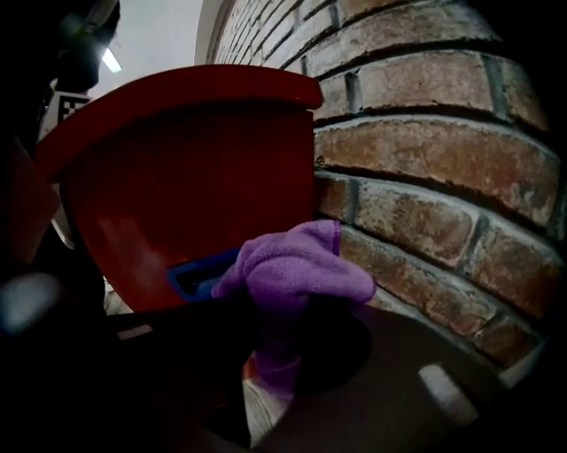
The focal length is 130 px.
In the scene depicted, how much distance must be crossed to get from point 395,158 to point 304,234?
98mm

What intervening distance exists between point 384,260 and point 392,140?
0.363 ft

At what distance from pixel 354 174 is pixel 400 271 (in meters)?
0.107

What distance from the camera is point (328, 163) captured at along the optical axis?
0.485 feet

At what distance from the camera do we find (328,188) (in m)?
0.158

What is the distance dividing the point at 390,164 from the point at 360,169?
31 millimetres

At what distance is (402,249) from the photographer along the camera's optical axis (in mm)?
97

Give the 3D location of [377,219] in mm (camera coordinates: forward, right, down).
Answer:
(114, 90, -5)

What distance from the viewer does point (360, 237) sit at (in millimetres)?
135

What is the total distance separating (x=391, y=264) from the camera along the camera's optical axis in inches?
4.26

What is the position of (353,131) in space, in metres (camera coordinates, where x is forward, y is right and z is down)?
(0.107, 0.068, -0.093)

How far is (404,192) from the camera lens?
0.284 ft

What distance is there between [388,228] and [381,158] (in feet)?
0.209

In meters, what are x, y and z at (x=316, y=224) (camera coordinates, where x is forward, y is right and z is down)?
(0.101, 0.025, -0.001)

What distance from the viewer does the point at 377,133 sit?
0.089m

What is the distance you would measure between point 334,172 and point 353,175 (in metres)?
0.025

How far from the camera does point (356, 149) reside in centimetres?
11.2

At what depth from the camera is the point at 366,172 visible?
114 millimetres
